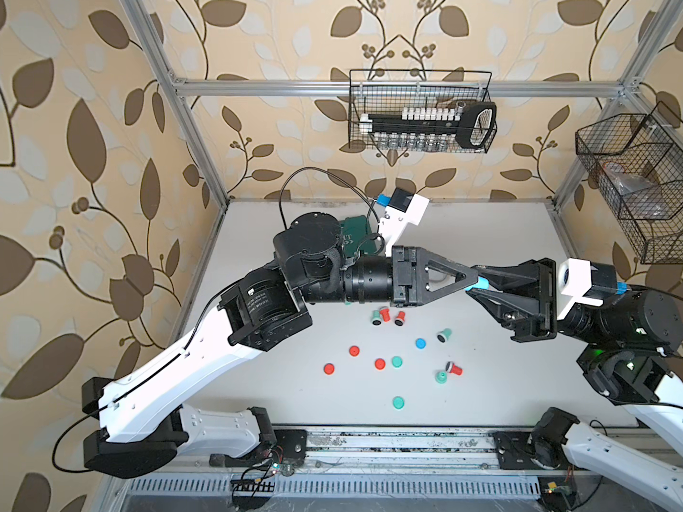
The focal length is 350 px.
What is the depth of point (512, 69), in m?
0.906
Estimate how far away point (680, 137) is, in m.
0.778
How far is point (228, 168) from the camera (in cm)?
116.7
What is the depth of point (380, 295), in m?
0.407
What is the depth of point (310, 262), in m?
0.356
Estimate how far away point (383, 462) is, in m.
0.748
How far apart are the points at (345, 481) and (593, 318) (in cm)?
59.1
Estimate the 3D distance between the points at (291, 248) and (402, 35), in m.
0.723
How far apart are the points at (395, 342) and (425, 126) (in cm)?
55.1
